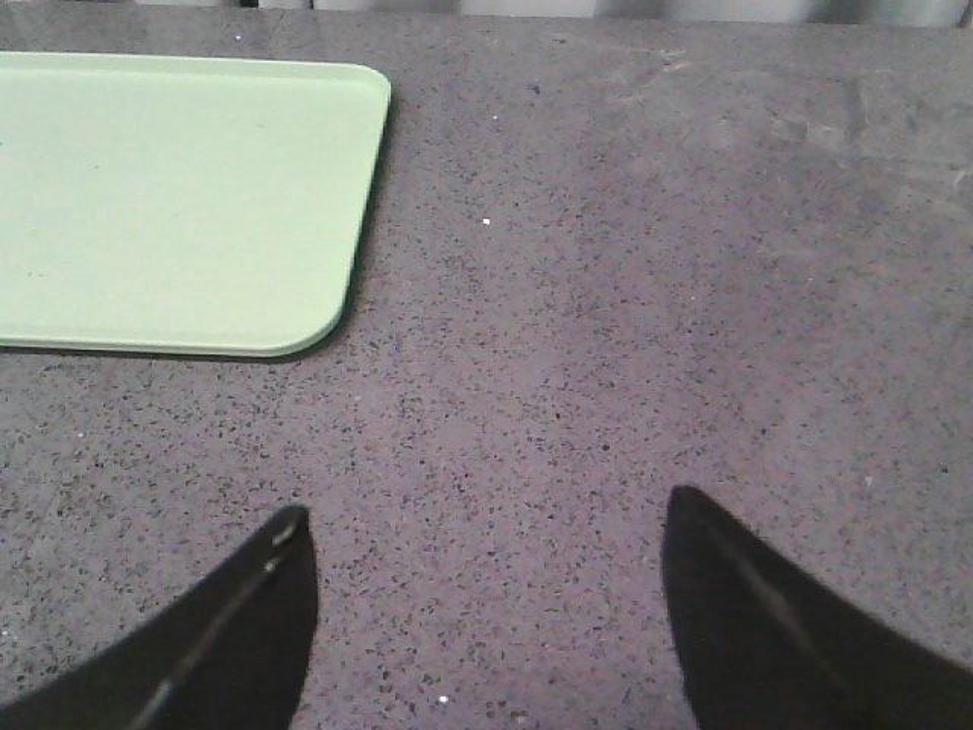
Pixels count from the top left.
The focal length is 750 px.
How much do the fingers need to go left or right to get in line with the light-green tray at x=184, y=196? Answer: My estimate is 7.1 inches left.
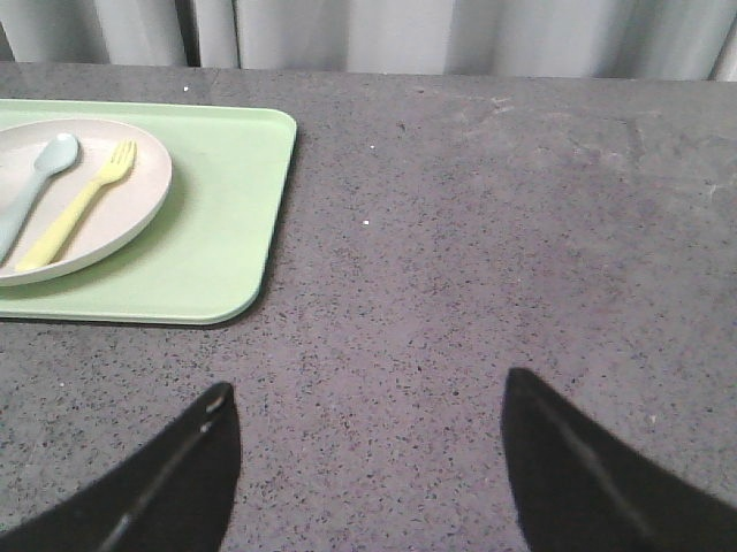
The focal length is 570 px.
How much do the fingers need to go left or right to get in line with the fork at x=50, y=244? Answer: My estimate is 9.3 inches left.
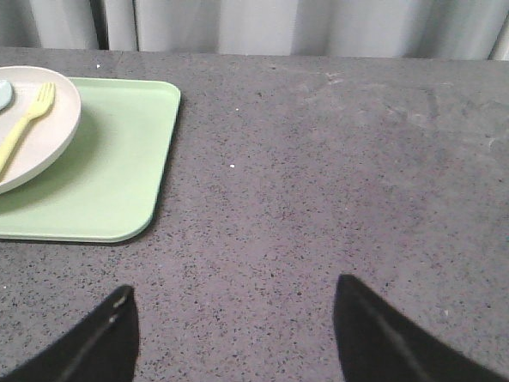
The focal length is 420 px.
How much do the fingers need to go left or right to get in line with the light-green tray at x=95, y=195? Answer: My estimate is 5.4 inches left.
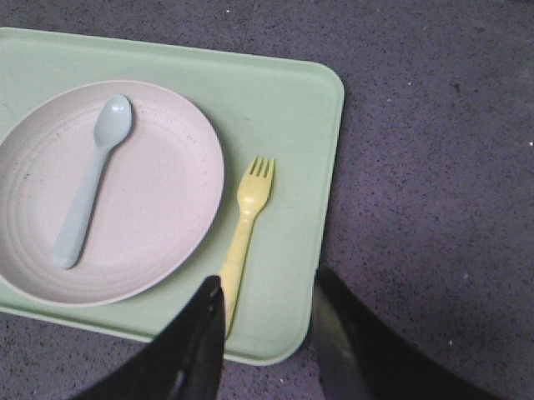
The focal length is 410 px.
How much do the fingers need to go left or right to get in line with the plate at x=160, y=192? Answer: My estimate is 3.7 inches left.
